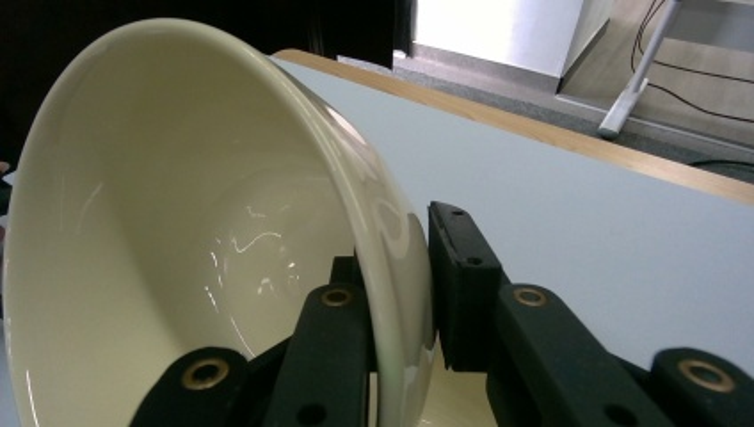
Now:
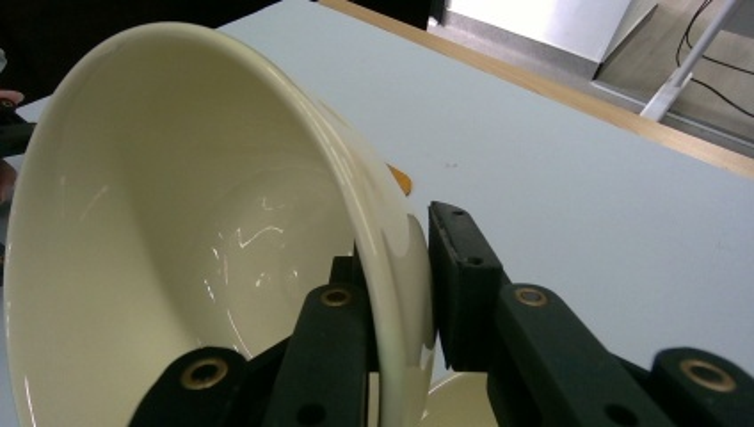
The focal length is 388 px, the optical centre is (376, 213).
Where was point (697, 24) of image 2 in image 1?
[646, 33]
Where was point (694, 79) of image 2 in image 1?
[650, 83]
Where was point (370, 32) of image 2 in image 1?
[319, 79]
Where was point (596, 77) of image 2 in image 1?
[559, 91]
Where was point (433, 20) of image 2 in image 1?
[401, 53]
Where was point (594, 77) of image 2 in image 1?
[557, 91]
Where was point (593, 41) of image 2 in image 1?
[551, 59]
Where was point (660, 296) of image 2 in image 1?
[560, 280]
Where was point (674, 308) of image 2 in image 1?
[571, 289]
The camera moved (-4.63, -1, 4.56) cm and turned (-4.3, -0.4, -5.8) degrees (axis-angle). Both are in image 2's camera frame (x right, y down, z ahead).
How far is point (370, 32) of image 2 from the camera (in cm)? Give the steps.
Same point in image 1: (319, 79)
Lens distortion: small
Without the rotation = (319, 79) rotated by (4.3, 0.4, 5.8) degrees = (336, 40)
Parallax in x = 336 - 370 = -34 px
Pixels from centre = 336 - 376 = -40 px
Depth = (focal length * move right - pixels from centre * move ahead) / parallax = (388 * (-4.63) - (-40) * 4.56) / (-34) = (-1796.44 - (-182.4)) / (-34) = -1614.04 / (-34) = 47.5 cm
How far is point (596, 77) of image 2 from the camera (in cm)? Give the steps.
Same point in image 1: (559, 91)
Lens distortion: small
Without the rotation = (559, 91) rotated by (4.3, 0.4, 5.8) degrees = (580, 78)
Parallax in x = 580 - 596 = -16 px
Pixels from centre = 580 - 376 = 204 px
Depth = (focal length * move right - pixels from centre * move ahead) / parallax = (388 * (-4.63) - 204 * 4.56) / (-16) = (-1796.44 - 930.24) / (-16) = -2726.68 / (-16) = 170.4 cm
